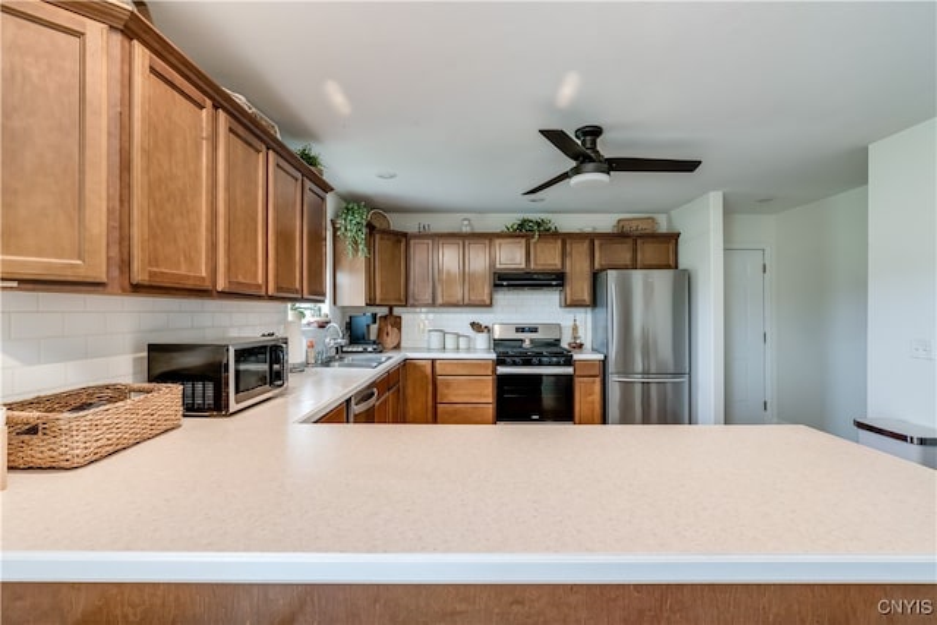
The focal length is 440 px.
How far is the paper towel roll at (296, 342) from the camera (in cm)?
283.8
